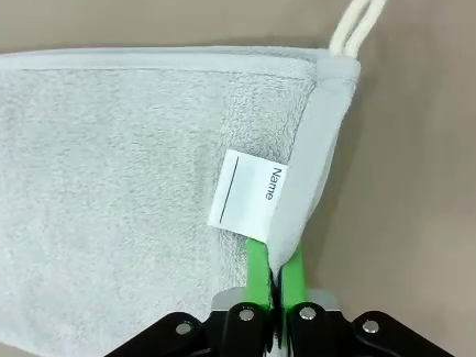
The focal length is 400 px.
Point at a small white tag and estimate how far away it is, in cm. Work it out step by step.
Pixel: (250, 183)
Endpoints: (235, 232), (257, 157)
Size in pixels = √((257 − 235)² + (232 − 157)²) = 78 px
Actual size ≈ 2.9 cm
Depth = focal length × actual size / size in pixels = 400 × 2.9 / 78 = 14.9 cm
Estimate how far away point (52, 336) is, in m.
0.198
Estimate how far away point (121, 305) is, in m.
0.187
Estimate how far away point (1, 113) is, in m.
0.179
